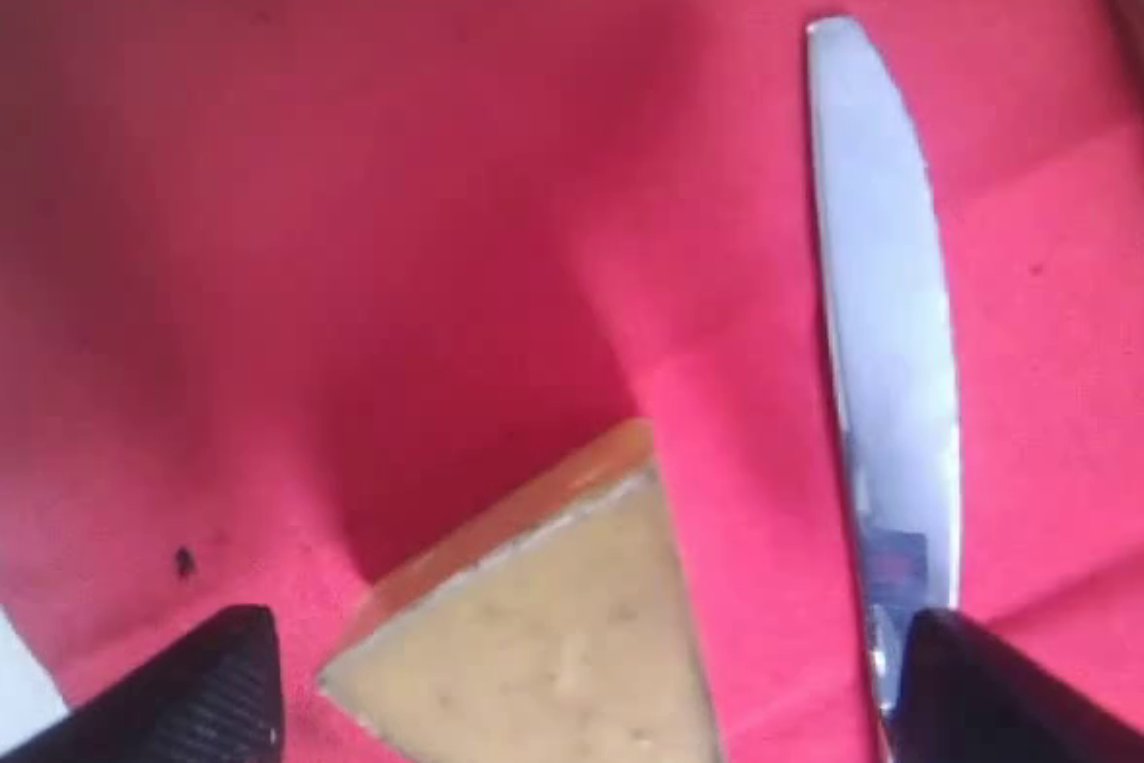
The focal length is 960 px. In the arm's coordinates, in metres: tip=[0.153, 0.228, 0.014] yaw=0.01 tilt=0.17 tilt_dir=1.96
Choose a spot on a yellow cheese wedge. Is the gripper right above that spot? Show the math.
Yellow cheese wedge: at (524, 660)
Spot straight below the gripper: (583, 665)
Gap right in the image ~ -0.007 m
Gap up in the image ~ 0.003 m
Image right, in the arm's axes = (cos(yaw), sin(yaw)) = (cos(0.01), sin(0.01)) = (1.000, 0.010)
Image up, in the arm's axes = (-sin(yaw), cos(yaw)) = (-0.010, 1.000)
Move = gap right * image right + gap up * image up = -0.007 * (1.000, 0.010) + 0.003 * (-0.010, 1.000) = (-0.007, 0.003) m
Target = tip + move = (0.153, 0.228) + (-0.007, 0.003) = (0.146, 0.231) m
Distance to move = sqrt((-0.007)**2 + 0.003**2) = 0.008 m
Lined up (within 0.02 m)? 0.008 < 0.02, so yes
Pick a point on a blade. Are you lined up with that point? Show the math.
Blade: at (888, 310)
Spot straight below the gripper: (583, 665)
Gap right in the image ~ 0.041 m
Gap up in the image ~ 0.043 m
Image right, in the arm's axes = (cos(yaw), sin(yaw)) = (cos(0.01), sin(0.01)) = (1.000, 0.010)
Image up, in the arm's axes = (-sin(yaw), cos(yaw)) = (-0.010, 1.000)
Move = gap right * image right + gap up * image up = 0.041 * (1.000, 0.010) + 0.043 * (-0.010, 1.000) = (0.041, 0.043) m
Target = tip + move = (0.153, 0.228) + (0.041, 0.043) = (0.194, 0.271) m
Distance to move = sqrt(0.041**2 + 0.043**2) = 0.059 m
Lined up (within 0.02 m)? 0.059 >= 0.02, so no
